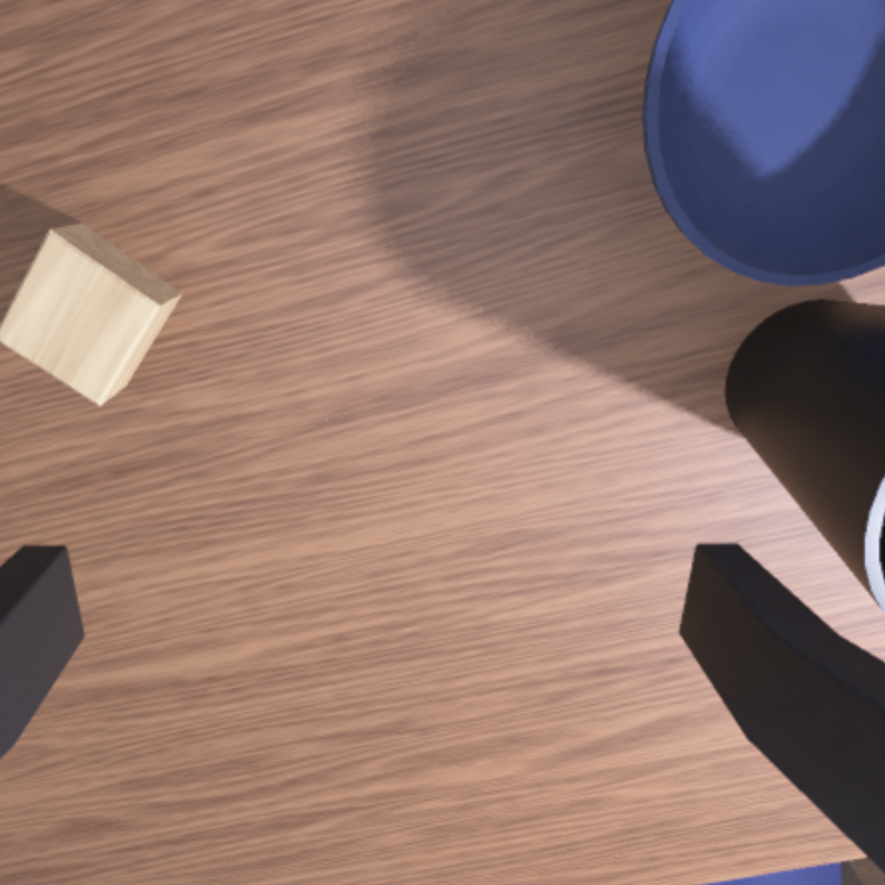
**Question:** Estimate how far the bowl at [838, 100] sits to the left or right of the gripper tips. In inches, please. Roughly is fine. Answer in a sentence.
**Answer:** Lining my fingers up with the bowl at [838, 100] takes a sideways move of 5 in to the right.

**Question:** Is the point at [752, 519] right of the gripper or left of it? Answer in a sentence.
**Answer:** In this image, the point at [752, 519] sits on the gripper's right.

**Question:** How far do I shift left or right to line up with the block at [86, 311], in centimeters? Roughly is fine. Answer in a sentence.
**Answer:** Taken left-right from the claw, the block at [86, 311] is located 9 cm to the left.

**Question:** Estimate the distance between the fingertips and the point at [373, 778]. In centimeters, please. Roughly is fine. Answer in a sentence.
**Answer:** The straight-line distance between the gripper tips and the point at [373, 778] is 24 cm.

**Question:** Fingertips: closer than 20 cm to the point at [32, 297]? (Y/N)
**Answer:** Y.

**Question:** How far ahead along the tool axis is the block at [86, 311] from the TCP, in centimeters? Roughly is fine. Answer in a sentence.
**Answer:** The block at [86, 311] lies ahead of the gripper tips, along the gripper axis, by 12 cm.

